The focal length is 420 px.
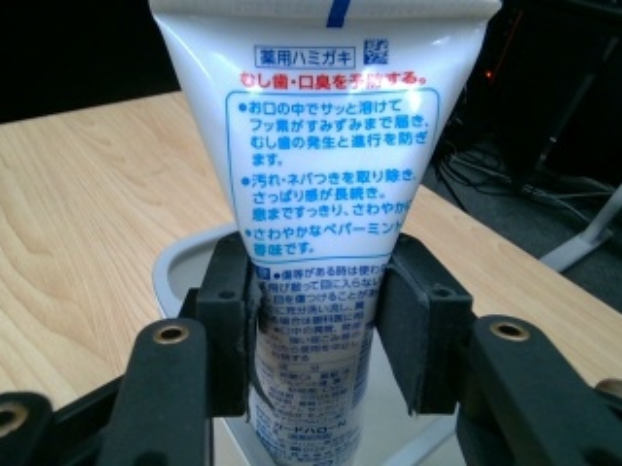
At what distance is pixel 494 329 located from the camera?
0.072m

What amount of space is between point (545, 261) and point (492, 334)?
1.492m

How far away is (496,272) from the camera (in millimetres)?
364

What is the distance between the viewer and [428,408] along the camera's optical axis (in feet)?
0.265

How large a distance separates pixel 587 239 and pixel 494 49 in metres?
0.791

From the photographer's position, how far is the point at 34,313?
0.859 feet

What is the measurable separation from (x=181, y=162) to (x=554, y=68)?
159.5 centimetres

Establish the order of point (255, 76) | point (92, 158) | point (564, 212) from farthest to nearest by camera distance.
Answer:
point (564, 212)
point (92, 158)
point (255, 76)

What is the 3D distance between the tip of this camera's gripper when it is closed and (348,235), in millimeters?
31

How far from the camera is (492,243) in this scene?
0.393 metres

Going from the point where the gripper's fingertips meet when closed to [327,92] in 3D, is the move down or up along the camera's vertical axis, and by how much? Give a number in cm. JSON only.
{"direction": "up", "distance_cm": 3.1}

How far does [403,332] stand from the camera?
3.29 inches

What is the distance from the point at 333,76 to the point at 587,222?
5.944ft

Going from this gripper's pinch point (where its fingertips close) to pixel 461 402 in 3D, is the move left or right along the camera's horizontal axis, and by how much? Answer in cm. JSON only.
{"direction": "right", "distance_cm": 2.5}

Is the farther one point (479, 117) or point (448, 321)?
point (479, 117)

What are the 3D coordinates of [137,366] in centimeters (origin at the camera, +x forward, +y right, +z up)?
(6.0, -2.5, -1.9)

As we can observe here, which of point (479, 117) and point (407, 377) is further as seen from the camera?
point (479, 117)

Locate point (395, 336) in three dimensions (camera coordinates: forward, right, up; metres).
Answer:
(0.087, 0.017, -0.021)

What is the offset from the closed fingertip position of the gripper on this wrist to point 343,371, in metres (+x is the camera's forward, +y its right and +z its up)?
(-0.018, 0.006, -0.025)

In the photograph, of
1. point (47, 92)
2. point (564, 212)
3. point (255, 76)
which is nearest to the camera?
point (255, 76)

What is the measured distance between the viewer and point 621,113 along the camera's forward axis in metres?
1.608

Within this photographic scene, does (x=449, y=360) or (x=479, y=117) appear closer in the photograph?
(x=449, y=360)

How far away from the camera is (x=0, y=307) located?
261 mm

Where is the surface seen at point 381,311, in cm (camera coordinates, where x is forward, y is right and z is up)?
(9.4, 1.5, -1.7)

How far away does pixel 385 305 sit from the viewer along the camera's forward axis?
0.092 meters

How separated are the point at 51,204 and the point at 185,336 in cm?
33.9
